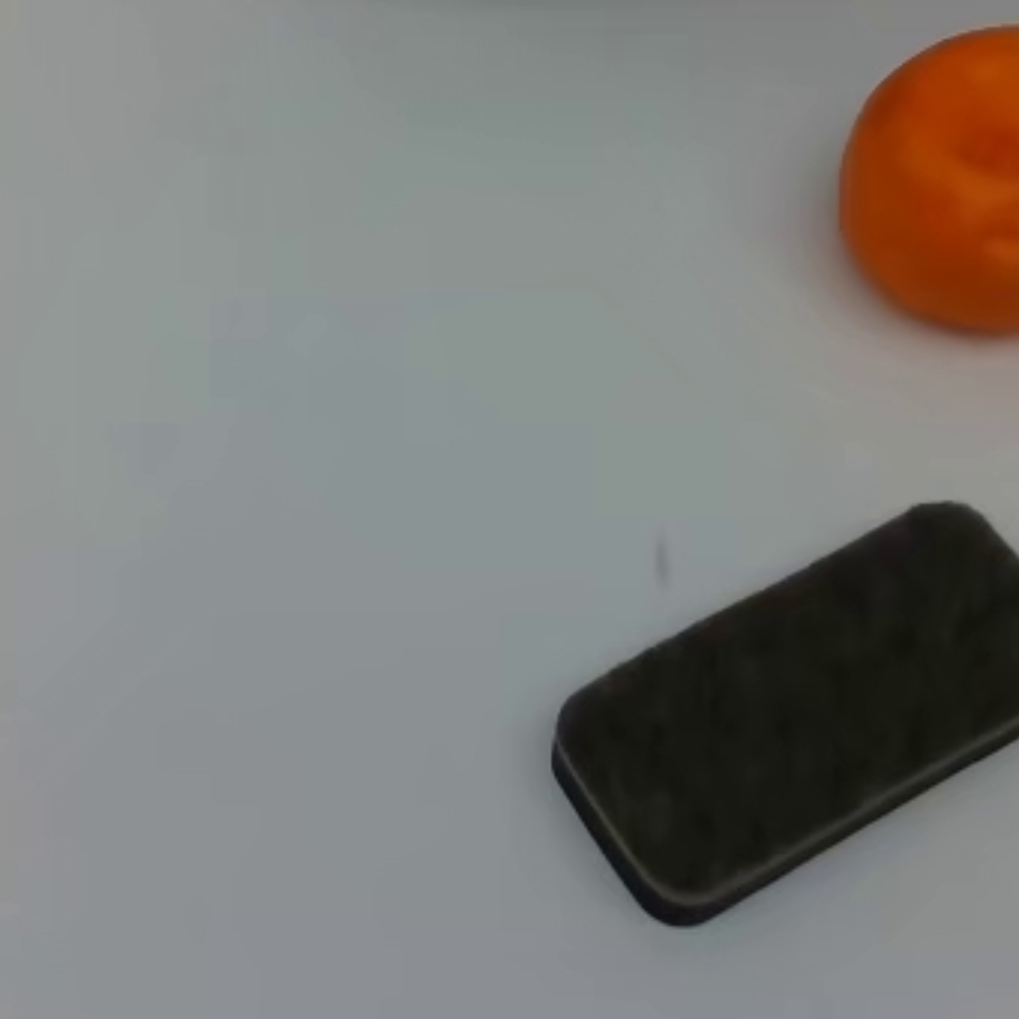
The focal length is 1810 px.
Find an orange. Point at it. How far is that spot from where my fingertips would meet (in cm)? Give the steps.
Where the fingertips would meet: pixel (467, 830), depth ≈ 12.4 cm
Orange: pixel (1005, 166), depth ≈ 42.2 cm
Forward = object depth - fingertip depth = 42.2 - 12.4 = 29.8 cm
Right of the fingertips ≈ 13.2 cm
Down from the fingertips ≈ -8.1 cm
Distance = √(forward² + right² + down²) = √(29.8² + 13.2² + (-8.1)²) = 33.6 cm
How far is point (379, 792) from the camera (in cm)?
38.5
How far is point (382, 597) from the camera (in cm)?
41.1
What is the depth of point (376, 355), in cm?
44.9
